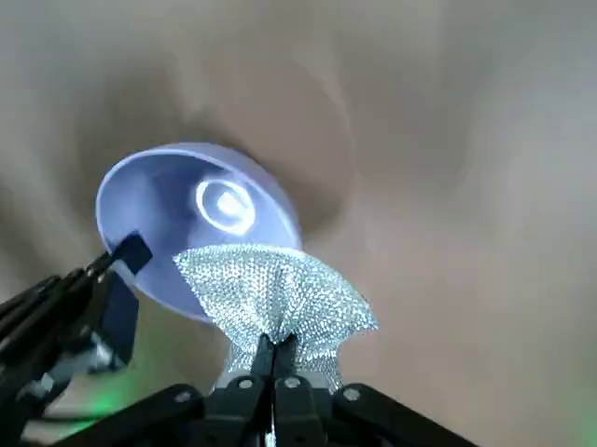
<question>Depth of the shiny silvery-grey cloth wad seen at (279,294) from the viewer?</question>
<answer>approx. 145 millimetres</answer>
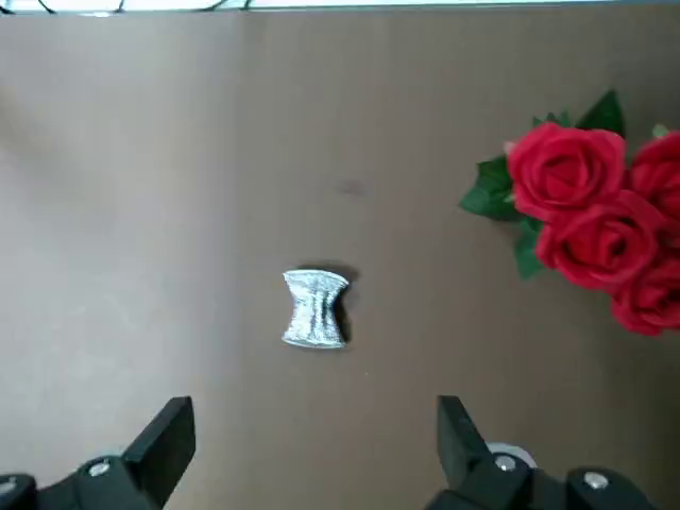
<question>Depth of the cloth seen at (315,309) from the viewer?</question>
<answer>approx. 607 millimetres</answer>
